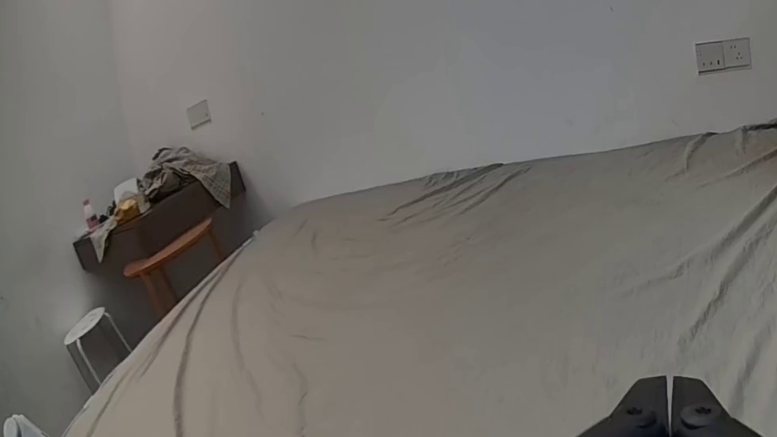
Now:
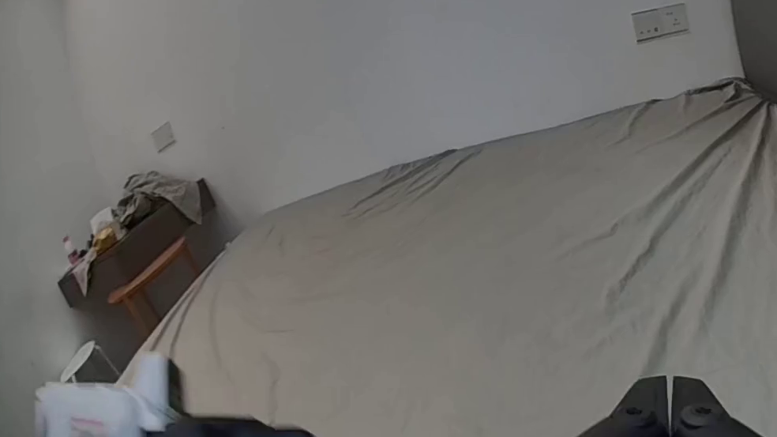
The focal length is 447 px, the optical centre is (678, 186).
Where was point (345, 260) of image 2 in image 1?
[384, 270]
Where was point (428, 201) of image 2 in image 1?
[474, 217]
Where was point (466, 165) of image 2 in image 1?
[514, 182]
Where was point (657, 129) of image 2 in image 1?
[715, 165]
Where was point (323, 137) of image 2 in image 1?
[365, 137]
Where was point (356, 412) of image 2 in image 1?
out of view
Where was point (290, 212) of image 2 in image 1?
[323, 208]
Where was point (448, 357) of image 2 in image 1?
[504, 394]
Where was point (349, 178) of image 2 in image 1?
[388, 181]
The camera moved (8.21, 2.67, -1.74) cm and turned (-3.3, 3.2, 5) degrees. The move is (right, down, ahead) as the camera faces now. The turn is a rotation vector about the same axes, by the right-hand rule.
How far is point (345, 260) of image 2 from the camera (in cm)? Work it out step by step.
Match in image 1: (384, 270)
Lens distortion: too large to triangulate
Depth ≈ 83.5 cm
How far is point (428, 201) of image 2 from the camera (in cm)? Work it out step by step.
Match in image 1: (474, 217)
Lens distortion: too large to triangulate
Depth ≈ 105.4 cm
